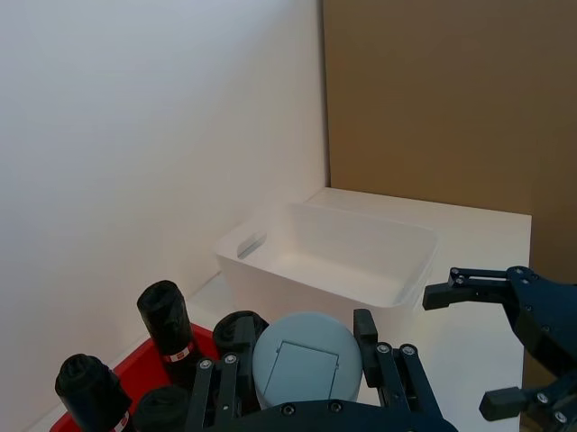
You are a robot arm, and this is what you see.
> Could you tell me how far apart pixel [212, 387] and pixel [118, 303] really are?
Straight-line distance, pixel [212, 387] to pixel [118, 303]: 0.411m.
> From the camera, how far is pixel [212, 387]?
The range from the camera to pixel [212, 387] is 0.150m.
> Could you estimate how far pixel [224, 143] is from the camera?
The photo places pixel [224, 143] at a depth of 0.636m.
